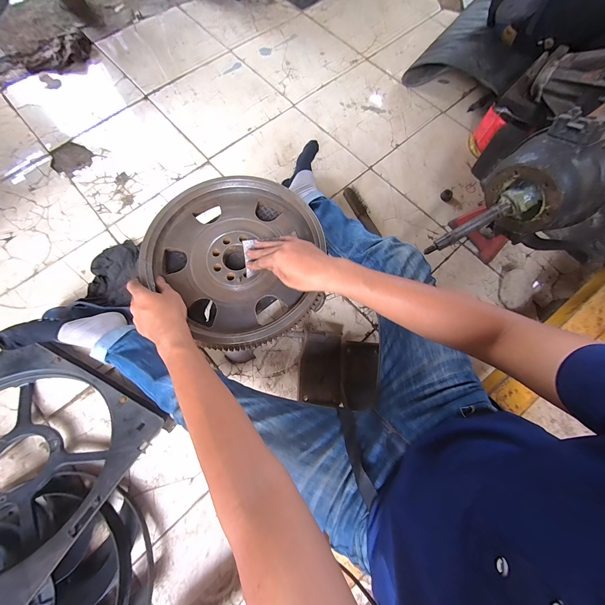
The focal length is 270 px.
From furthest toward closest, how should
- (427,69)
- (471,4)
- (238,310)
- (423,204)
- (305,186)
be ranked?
1. (471,4)
2. (427,69)
3. (423,204)
4. (305,186)
5. (238,310)

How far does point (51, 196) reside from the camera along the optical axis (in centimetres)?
89.7

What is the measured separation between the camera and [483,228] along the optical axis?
0.833 m

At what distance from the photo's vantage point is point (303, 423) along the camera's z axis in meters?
0.495

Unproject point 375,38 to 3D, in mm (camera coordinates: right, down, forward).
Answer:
(306, -1102, 1125)

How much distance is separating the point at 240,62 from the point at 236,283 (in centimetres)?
112.3

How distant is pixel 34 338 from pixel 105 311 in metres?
0.149

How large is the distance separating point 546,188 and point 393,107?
75.6cm

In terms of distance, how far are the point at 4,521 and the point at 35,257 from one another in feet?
2.264

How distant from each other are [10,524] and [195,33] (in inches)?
67.26

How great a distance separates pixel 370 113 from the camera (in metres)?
1.023

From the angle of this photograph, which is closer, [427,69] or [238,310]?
[238,310]

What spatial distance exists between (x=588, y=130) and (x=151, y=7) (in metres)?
1.676

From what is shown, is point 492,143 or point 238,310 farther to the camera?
point 492,143

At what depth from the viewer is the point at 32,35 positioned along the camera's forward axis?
1.108 meters

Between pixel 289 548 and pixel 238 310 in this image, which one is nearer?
pixel 289 548

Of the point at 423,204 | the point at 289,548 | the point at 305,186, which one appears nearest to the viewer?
the point at 289,548

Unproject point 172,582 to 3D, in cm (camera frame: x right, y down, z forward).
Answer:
(-28.5, 61.2, 59.1)

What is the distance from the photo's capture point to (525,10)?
793 millimetres

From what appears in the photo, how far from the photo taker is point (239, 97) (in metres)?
1.006

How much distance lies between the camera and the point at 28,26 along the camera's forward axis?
3.654 feet

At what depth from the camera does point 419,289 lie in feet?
1.154

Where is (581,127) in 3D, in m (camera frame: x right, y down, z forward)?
(0.454, -0.284, 0.438)
